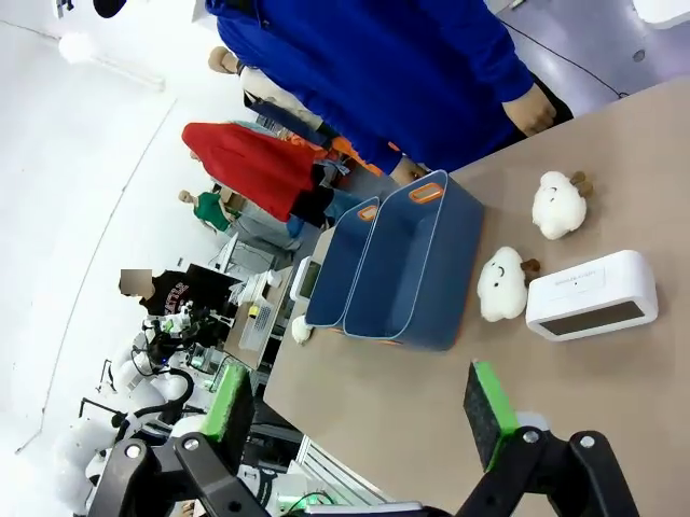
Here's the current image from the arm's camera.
(1) Distance of the spot at pixel 595,167 from the lens? Report lengths in centimetres. Format: JSON
Solution: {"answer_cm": 43.0}
(2) Is the spot at pixel 671,182 out past 10 cm from the camera? Format: JSON
Solution: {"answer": true}
(3) the depth at the spot at pixel 364,313? Report lengths in centimetres. Format: JSON
Solution: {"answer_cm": 68.4}
(4) Between the spot at pixel 51,226 and the spot at pixel 651,307, which is at greater depth? Format: JSON
Solution: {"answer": "spot at pixel 51,226"}
(5) How far apart, point to point, are the spot at pixel 332,306 and the spot at pixel 651,307? Report lengths in centimetres. Format: JSON
Solution: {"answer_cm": 64.9}
(6) Say the depth of the spot at pixel 332,306. Report lengths in centimetres. Format: JSON
Solution: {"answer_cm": 85.2}
(7) Calculate the distance from the spot at pixel 595,167 to the spot at pixel 488,424. Report lengths in centimetres. Format: JSON
Solution: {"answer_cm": 47.3}
